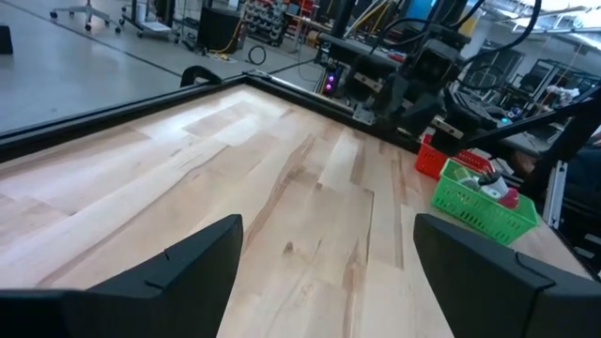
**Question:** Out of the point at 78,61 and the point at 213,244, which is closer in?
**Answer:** The point at 213,244

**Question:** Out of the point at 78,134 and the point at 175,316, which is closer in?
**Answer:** The point at 175,316

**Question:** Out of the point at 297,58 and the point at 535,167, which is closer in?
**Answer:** The point at 535,167

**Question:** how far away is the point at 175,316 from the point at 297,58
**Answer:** Approx. 185.6 inches

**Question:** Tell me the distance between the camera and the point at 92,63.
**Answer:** Approx. 105.3 inches

